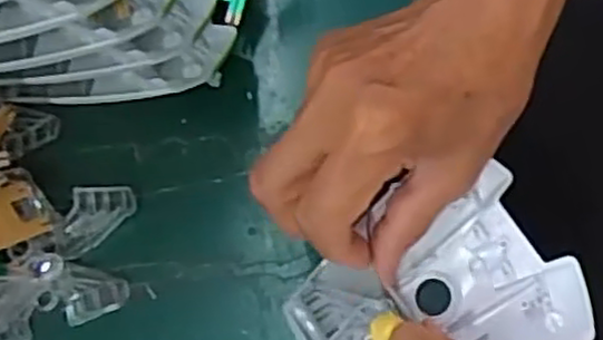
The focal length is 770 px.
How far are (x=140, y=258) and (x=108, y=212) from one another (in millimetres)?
25

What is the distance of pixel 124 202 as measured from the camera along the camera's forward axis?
364 millimetres

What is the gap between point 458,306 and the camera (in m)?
0.322

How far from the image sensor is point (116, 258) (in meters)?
0.362

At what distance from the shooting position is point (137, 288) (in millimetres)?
356

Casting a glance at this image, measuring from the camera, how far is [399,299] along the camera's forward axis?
0.327 meters

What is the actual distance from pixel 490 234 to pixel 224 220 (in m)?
0.120

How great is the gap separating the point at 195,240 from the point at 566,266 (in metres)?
0.164

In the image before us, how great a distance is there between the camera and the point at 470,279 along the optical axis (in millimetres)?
325

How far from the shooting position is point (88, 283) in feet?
1.174

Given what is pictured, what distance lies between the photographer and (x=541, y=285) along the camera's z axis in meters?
0.310

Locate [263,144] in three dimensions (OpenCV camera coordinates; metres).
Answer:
(-0.016, -0.012, 0.368)

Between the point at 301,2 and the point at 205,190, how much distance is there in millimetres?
108

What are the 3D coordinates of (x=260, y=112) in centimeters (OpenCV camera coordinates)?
(-1.8, -2.7, 37.3)

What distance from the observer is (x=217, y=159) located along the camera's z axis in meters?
0.368

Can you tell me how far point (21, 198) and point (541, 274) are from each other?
0.222 meters

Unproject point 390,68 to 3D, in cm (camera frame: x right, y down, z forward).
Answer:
(3.2, -3.6, 27.1)

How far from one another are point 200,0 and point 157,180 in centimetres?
8.4
